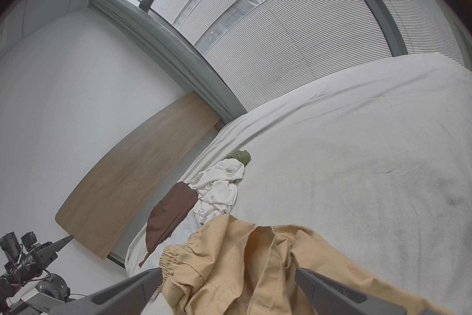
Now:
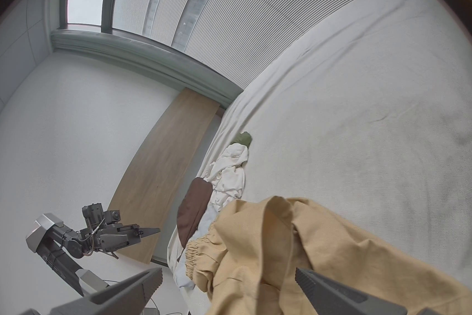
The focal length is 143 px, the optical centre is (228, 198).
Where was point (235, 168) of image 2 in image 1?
[228, 183]
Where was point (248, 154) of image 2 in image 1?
[244, 172]
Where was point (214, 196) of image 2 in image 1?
[198, 206]
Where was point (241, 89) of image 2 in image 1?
[245, 111]
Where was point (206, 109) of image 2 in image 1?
[207, 118]
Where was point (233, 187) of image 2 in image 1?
[224, 201]
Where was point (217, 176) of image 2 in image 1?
[207, 186]
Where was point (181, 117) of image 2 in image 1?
[181, 118]
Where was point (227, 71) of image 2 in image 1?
[237, 89]
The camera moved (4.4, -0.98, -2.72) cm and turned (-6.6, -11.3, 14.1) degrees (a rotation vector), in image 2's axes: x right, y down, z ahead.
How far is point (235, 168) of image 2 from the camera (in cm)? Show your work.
Match in image 1: (228, 183)
Lens distortion: small
Corrected for the turn = (228, 183) rotated by (6.6, 11.3, -14.1) degrees = (251, 163)
Disparity in x = 251 - 235 = 16 px
Pixels from centre = 251 - 228 = 23 px
Depth = (focal length * move right - pixels from centre * move ahead) / disparity = (143 * 4.4 - 23 * (-2.72)) / 16 = (629.2 - (-62.56)) / 16 = 691.76 / 16 = 43.2 cm
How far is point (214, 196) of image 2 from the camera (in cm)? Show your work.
Match in image 1: (198, 206)
Lens distortion: small
Corrected for the turn = (198, 206) rotated by (6.6, 11.3, -14.1) degrees = (227, 193)
Disparity in x = 227 - 214 = 13 px
Pixels from centre = 227 - 228 = -1 px
Depth = (focal length * move right - pixels from centre * move ahead) / disparity = (143 * 4.4 - (-1) * (-2.72)) / 13 = (629.2 - 2.72) / 13 = 626.48 / 13 = 48.2 cm
